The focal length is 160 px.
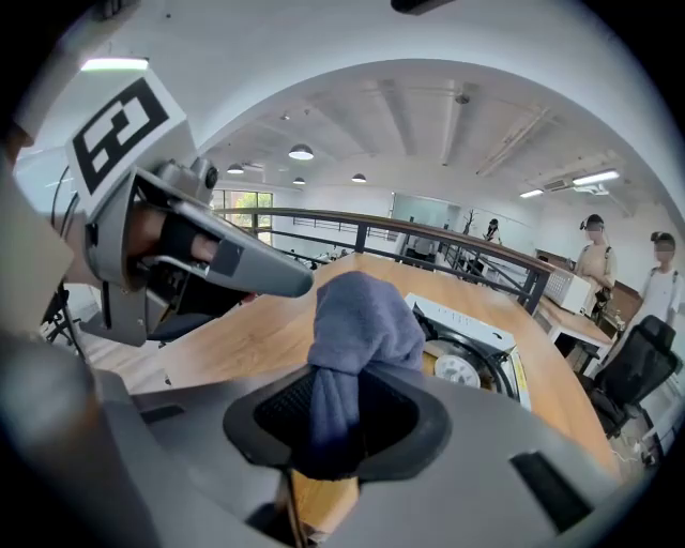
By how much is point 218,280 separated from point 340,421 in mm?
105

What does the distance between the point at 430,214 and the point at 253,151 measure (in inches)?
276.41

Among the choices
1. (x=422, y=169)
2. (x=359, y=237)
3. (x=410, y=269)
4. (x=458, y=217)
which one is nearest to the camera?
(x=410, y=269)

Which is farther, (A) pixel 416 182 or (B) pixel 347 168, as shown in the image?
(B) pixel 347 168

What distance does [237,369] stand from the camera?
0.723ft

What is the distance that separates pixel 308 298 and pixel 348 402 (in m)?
0.393

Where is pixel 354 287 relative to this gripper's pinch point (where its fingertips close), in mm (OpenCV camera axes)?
(15, -48, 1)

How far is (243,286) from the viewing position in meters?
0.089

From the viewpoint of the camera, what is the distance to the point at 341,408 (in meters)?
0.077

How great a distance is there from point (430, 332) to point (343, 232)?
23.622 feet

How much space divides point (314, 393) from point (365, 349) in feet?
0.133

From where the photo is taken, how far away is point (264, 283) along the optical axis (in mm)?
99

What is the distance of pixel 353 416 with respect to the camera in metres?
0.077

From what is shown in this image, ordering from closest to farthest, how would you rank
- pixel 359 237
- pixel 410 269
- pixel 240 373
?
pixel 240 373, pixel 410 269, pixel 359 237

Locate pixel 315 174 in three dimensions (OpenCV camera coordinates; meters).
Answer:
(-1.195, -4.603, 6.293)

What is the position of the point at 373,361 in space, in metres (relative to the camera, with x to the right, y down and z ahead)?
(0.018, 0.048, 0.089)

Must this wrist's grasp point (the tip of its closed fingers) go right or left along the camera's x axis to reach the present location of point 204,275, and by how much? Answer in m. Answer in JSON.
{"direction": "left", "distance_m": 0.068}

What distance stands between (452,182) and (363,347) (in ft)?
22.279

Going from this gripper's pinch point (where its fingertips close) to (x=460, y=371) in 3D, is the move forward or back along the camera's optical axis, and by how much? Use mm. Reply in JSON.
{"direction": "forward", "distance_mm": 65}

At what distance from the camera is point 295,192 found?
22.977ft

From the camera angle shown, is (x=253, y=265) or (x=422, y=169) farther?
(x=422, y=169)

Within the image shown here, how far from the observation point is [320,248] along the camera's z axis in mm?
6639

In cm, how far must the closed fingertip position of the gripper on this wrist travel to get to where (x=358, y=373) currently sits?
2.9

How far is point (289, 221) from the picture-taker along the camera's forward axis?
7.391 meters

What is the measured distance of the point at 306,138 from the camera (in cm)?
403.4

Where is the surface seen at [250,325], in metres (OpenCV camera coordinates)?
(-0.202, 0.102, 0.322)
